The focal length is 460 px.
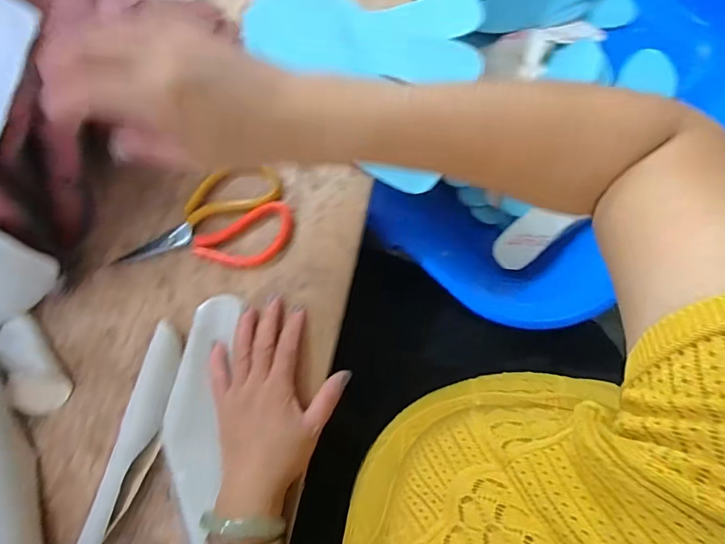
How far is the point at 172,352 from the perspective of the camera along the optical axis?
457 millimetres

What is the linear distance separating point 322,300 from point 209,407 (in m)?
0.150

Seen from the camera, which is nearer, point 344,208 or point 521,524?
point 521,524

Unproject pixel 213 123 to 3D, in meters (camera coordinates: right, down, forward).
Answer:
(-0.080, -0.081, 0.252)

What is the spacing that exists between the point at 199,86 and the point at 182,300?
28.5 centimetres

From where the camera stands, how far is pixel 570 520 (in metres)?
0.189

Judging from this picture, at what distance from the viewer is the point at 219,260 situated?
0.469m

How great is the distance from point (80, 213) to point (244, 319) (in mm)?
208

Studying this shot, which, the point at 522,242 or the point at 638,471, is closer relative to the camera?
the point at 638,471

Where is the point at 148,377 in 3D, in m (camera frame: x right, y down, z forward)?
(-0.206, 0.101, 0.455)

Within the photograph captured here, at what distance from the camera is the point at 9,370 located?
48.4 cm

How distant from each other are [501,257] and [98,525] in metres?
0.519

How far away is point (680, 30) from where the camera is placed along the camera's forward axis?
630 mm

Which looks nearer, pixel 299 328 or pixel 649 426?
pixel 649 426

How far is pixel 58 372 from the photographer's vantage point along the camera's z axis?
48.1cm

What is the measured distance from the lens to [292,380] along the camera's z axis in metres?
0.419

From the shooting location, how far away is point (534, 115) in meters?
0.264

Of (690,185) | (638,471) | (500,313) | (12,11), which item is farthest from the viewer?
(500,313)

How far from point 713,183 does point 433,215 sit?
0.371 meters

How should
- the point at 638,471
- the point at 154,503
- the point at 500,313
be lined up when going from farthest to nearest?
1. the point at 500,313
2. the point at 154,503
3. the point at 638,471

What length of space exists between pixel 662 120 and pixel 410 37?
0.885ft

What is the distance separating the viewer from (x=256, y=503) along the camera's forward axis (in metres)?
0.389

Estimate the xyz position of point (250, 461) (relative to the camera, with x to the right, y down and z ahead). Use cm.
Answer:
(-9.3, 15.9, 39.2)
